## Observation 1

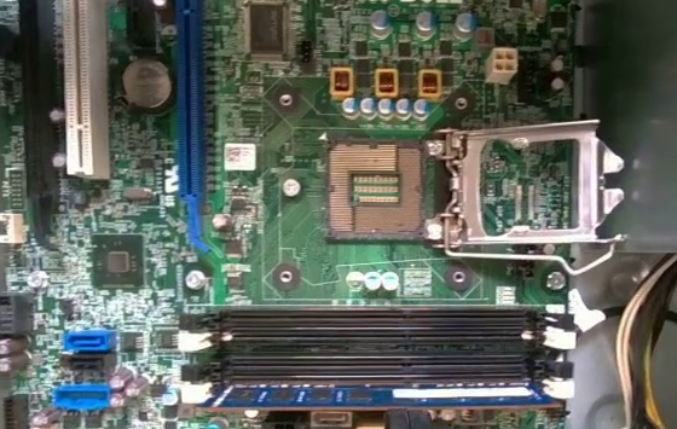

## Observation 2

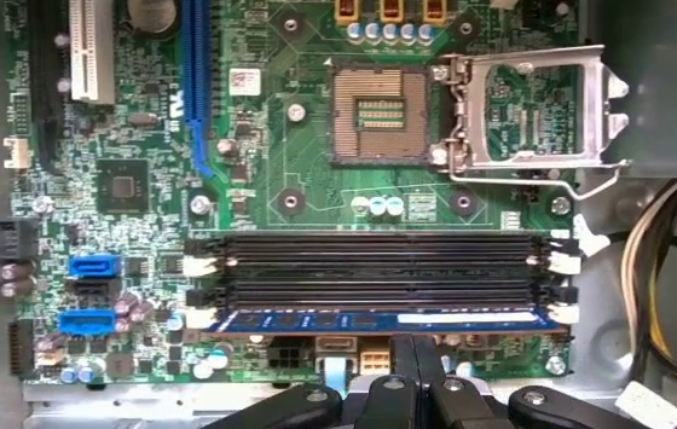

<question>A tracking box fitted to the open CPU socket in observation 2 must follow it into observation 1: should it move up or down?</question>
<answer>down</answer>
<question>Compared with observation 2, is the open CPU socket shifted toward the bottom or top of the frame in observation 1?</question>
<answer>bottom</answer>
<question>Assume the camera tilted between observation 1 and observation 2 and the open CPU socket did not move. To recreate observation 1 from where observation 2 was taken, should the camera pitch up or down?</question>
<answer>up</answer>
